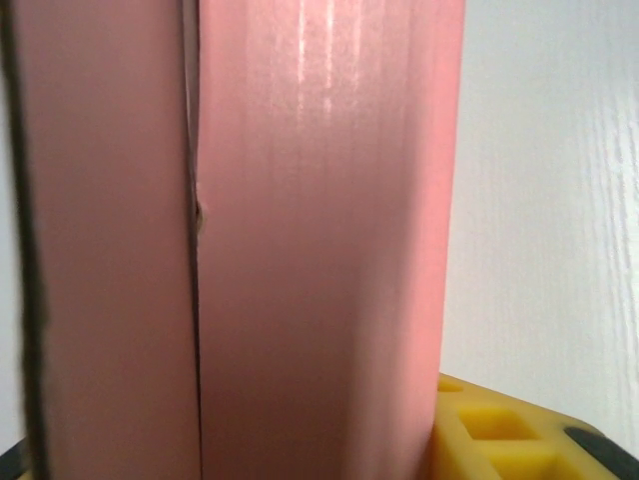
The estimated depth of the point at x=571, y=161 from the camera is 22 centimeters.
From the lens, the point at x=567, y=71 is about 22 centimeters away.
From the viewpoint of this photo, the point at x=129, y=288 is 5 centimeters away.
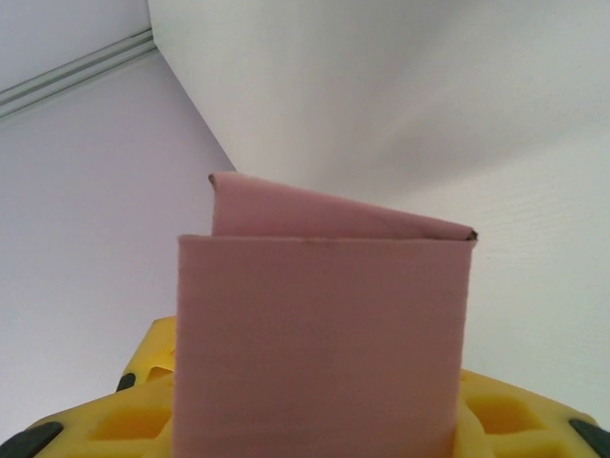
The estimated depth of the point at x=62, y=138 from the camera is 72 centimeters.
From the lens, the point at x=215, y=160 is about 79 centimeters away.
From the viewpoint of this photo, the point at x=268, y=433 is 6 centimeters away.
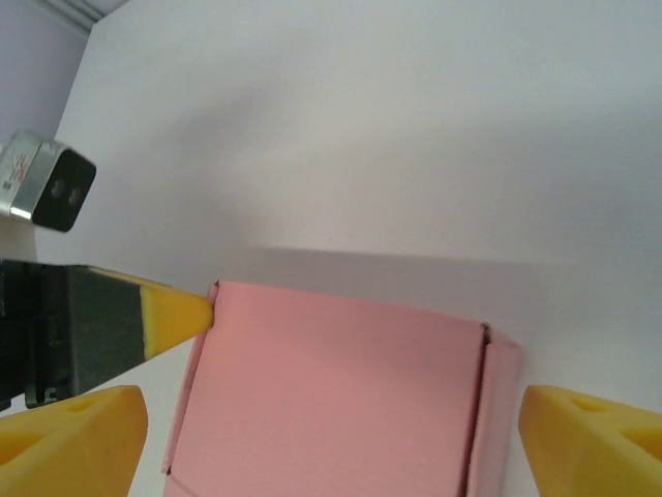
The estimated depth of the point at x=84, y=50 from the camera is 64 centimeters.
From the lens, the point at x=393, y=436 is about 14 centimeters away.
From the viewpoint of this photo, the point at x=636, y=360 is 14 centimeters away.
